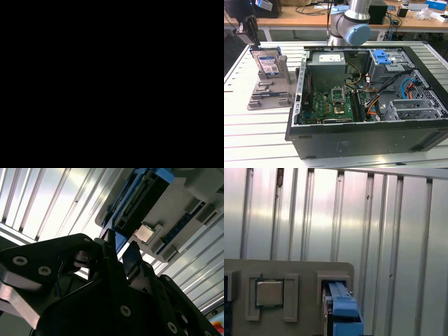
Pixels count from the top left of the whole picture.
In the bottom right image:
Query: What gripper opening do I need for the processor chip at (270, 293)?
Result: Approx. 3.2 centimeters
